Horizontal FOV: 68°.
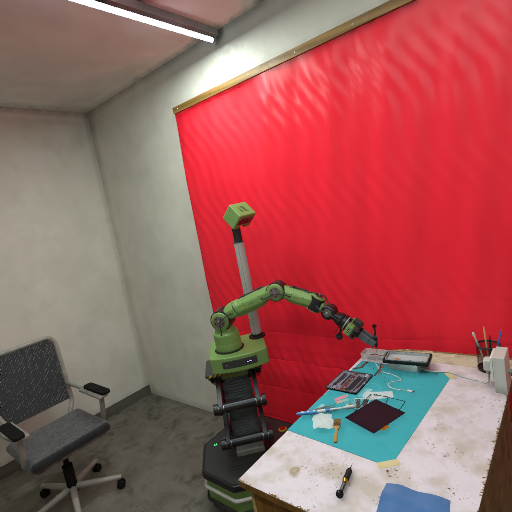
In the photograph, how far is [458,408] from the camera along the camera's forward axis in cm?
119.5

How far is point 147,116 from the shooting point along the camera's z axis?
104.26 inches

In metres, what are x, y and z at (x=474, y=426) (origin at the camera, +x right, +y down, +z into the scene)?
(0.637, 0.497, 1.099)

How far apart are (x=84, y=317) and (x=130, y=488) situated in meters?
1.349

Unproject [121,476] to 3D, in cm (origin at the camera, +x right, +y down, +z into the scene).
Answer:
(-80.2, 131.5, 224.7)

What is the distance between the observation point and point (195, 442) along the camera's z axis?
2566mm

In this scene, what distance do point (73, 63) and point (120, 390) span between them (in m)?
2.502

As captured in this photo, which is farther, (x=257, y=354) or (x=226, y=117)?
(x=226, y=117)

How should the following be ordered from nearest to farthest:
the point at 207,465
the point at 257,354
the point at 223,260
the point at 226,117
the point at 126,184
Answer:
the point at 257,354
the point at 207,465
the point at 226,117
the point at 223,260
the point at 126,184

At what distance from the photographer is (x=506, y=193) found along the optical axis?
1.408 m

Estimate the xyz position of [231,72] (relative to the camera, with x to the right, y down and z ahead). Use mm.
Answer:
(-137, -1028, 2112)

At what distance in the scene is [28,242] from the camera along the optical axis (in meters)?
2.746

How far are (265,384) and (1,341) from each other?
1833 mm

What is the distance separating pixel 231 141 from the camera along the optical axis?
220.2cm

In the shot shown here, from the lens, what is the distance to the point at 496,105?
1.368m

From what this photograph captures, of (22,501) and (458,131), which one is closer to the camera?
(458,131)

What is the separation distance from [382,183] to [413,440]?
1.050 m

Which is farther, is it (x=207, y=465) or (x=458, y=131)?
(x=207, y=465)

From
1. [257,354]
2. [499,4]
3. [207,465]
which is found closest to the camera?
[499,4]

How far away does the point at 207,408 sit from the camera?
2944 mm

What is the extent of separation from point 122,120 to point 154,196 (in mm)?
635

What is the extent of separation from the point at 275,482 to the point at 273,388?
1355 mm

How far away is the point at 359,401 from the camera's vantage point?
1.330m
